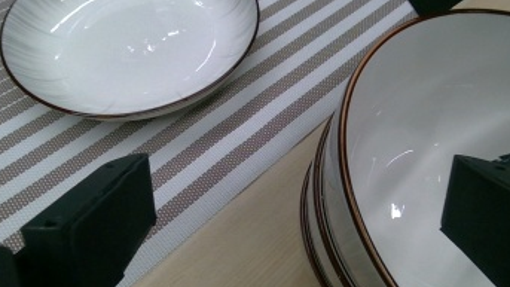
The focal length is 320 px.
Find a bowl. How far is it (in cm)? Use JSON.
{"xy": [125, 43], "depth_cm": 25.5}
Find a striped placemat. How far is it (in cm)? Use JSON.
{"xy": [28, 147], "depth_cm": 21.5}
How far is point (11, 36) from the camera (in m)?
0.224
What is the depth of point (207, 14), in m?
0.272
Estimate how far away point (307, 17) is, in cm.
28.7
